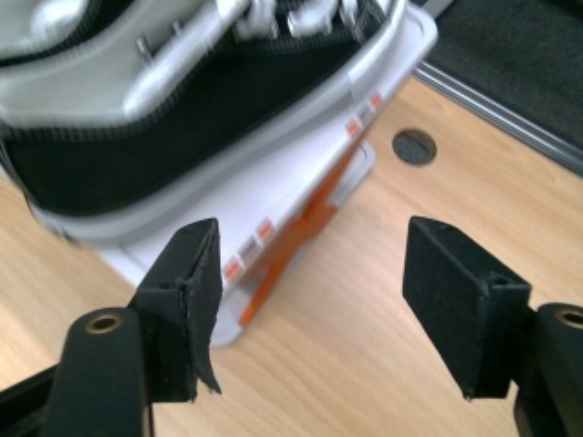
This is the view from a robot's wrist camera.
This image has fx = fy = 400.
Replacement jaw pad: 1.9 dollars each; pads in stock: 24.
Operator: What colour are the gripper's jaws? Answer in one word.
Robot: Black
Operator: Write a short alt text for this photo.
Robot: A robot gripper's open jaws above a wooden surface, near a stack of blurry objects.
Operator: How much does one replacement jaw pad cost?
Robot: One replacement jaw pad costs 1.9 dollars.
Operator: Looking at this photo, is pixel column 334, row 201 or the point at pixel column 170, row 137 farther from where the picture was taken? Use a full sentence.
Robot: As for pixel column 334, row 201 and the point at pixel column 170, row 137, the farther away is pixel column 334, row 201.
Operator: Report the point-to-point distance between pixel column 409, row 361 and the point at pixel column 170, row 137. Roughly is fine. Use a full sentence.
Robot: Measured in 3D, the distance from pixel column 409, row 361 to the point at pixel column 170, row 137 is 11 in.
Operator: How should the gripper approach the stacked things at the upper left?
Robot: It should move in slowly and grip gently, so that the stack doesn't shift or topple.
